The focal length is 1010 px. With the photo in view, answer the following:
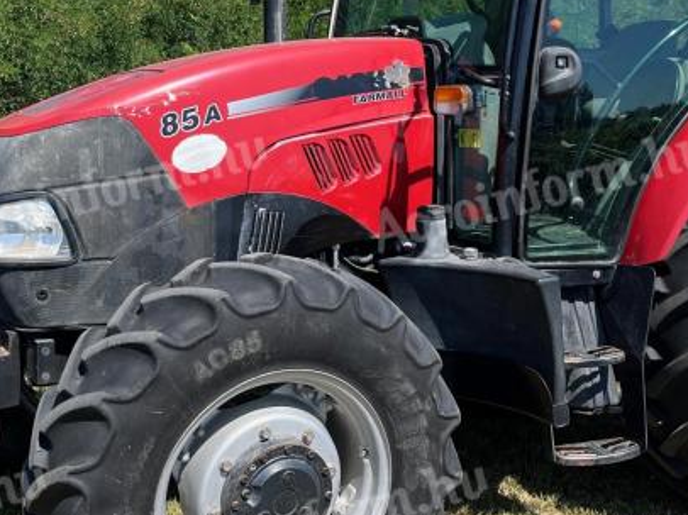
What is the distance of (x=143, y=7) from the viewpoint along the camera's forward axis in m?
13.9

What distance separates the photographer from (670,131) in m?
3.44

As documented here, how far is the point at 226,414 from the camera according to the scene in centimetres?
270

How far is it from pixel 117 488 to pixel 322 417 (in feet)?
2.11

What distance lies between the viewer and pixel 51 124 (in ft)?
9.35

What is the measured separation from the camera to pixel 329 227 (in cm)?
327

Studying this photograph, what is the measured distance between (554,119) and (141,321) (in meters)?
1.57

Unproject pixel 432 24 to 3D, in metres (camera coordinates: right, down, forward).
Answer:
(0.31, -0.82, 3.54)

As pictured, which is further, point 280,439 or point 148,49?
point 148,49

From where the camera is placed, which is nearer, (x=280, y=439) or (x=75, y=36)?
(x=280, y=439)

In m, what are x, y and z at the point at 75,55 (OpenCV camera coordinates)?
(-3.42, -2.58, 12.67)

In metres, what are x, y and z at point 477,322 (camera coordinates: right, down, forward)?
(0.41, 0.20, 3.17)

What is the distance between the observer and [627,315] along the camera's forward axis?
10.9ft

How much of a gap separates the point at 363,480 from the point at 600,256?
1146mm

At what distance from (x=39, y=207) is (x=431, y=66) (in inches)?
54.5

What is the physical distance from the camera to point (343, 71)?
3.19m

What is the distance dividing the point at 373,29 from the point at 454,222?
2.83 ft

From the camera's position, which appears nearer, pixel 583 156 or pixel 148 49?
pixel 583 156

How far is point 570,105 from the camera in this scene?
333 cm

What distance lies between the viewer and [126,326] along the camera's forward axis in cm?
248

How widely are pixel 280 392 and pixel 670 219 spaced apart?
1.39 m

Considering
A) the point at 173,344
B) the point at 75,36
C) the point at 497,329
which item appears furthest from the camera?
the point at 75,36

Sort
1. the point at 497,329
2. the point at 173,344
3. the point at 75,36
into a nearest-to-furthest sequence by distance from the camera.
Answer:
the point at 173,344 → the point at 497,329 → the point at 75,36
